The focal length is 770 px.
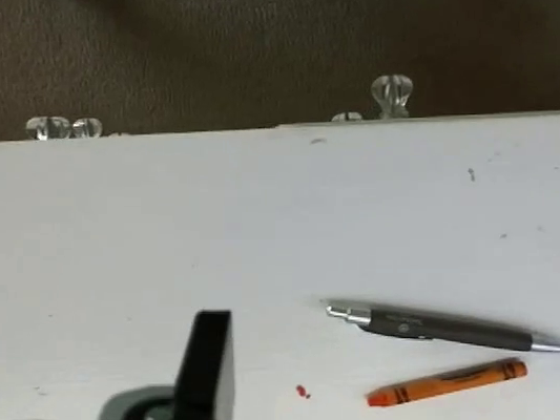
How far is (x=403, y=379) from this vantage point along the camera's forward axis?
1.339 feet

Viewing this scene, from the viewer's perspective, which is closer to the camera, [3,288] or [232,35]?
[3,288]

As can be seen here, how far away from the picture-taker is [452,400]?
0.412m

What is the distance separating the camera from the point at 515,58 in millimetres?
1226

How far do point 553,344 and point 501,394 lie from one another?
39 mm

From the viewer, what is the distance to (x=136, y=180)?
1.268ft

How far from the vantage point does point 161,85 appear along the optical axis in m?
1.171

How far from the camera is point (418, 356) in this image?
16.04 inches

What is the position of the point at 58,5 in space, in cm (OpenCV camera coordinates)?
(-32.2, -29.7, 113.7)

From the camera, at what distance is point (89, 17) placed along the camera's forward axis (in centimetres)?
114.4

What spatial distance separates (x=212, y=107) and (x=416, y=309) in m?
0.826

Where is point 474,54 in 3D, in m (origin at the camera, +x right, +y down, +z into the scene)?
(0.306, -0.245, 1.217)

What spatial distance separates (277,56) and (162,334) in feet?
2.770

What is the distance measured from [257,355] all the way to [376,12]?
889 millimetres

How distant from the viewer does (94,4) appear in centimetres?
114.2

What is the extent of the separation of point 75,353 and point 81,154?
10.1 cm

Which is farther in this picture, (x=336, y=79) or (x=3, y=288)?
(x=336, y=79)

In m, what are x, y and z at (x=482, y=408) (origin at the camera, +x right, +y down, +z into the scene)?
(0.110, 0.108, 0.414)

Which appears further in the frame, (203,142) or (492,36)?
(492,36)

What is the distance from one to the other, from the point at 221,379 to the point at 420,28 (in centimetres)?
113.5

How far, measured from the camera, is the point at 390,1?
1188 millimetres
